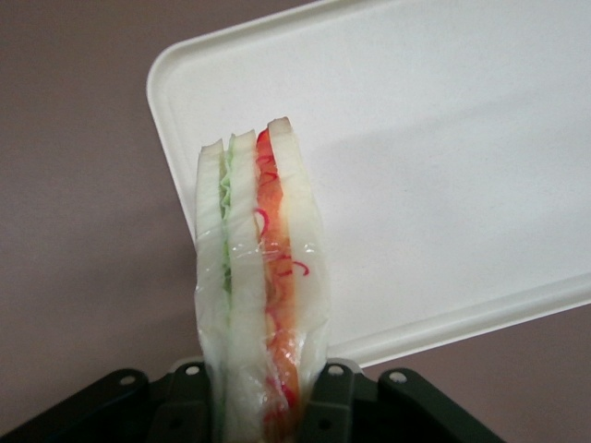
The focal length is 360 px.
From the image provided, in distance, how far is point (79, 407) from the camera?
98 mm

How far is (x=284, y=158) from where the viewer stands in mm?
163

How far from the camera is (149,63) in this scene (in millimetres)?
260

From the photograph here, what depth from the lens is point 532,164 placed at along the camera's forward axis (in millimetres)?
272

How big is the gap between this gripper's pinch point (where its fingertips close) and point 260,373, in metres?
0.058

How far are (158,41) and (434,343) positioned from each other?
0.312m

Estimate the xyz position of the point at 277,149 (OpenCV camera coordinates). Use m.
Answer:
(-0.010, -0.036, 0.168)

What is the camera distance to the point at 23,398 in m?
0.288

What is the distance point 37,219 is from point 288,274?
246mm

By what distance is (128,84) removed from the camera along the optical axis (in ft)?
0.859

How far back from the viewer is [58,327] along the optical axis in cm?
28.2

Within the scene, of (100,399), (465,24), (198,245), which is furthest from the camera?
(465,24)

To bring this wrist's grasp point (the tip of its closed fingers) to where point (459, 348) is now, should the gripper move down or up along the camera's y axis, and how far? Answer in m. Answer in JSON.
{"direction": "down", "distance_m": 0.046}

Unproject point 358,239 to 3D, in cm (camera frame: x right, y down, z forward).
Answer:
(4.7, 1.0, 27.6)

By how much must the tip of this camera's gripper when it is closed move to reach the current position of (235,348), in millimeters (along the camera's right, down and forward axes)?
(-8, -14, -51)

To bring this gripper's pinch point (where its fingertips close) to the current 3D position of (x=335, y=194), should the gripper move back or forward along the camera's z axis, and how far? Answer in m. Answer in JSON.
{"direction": "forward", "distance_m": 0.109}

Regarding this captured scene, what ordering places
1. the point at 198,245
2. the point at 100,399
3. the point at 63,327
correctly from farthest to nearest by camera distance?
1. the point at 63,327
2. the point at 198,245
3. the point at 100,399

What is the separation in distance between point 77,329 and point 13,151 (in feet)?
0.472

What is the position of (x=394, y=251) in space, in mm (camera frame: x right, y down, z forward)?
(75, 20, 278)

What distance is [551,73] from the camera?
265 millimetres

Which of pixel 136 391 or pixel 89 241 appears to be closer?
pixel 136 391

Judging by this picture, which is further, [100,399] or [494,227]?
[494,227]

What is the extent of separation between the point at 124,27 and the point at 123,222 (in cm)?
14.3

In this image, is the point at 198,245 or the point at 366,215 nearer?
the point at 198,245

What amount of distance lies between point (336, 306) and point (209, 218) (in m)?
0.164

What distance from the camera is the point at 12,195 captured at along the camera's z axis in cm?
27.0

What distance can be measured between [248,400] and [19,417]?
11.79 inches
